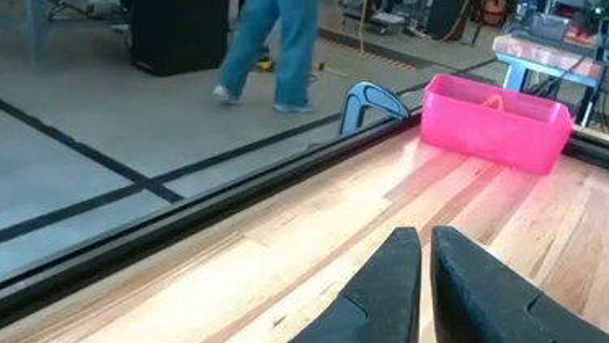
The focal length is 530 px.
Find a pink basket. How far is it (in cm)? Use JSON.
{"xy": [505, 126], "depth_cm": 63.8}
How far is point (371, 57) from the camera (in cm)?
471.4
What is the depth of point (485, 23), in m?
4.915
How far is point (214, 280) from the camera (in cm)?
35.6
